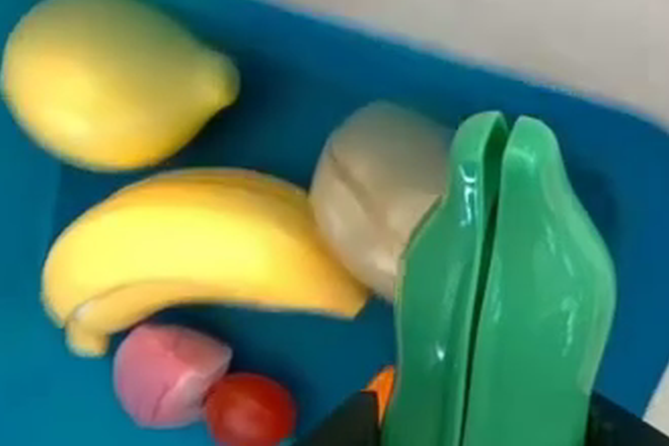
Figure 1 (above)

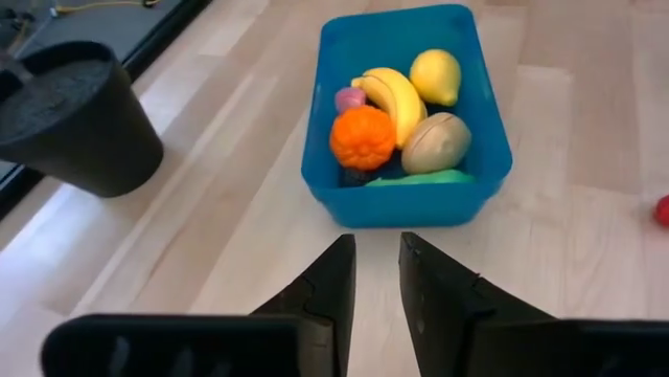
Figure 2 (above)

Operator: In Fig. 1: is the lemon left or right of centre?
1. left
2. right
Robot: 1
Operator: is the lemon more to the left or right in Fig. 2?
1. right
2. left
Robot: 1
